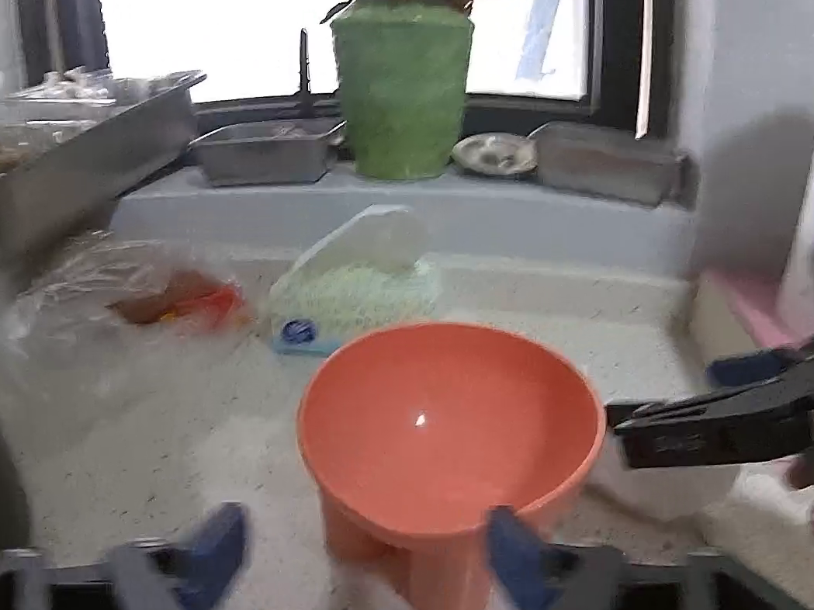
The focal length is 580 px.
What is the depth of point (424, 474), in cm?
28.3
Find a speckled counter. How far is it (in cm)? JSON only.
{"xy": [164, 451], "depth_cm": 35.3}
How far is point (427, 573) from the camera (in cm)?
23.6
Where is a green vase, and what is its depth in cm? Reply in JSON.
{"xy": [401, 87], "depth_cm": 42.3}
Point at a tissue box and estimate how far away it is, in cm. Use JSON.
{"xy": [354, 291], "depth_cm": 41.6}
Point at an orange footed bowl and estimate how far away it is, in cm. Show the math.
Pixel: (445, 436)
Endpoints: (353, 567), (516, 333)
Apparent size = √((516 - 353)² + (567 - 333)²) = 285 px
Physical size ≈ 14.6 cm
Depth = focal length · physical size / apparent size = 580 · 14.6 / 285 = 29.7 cm
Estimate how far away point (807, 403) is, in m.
0.17
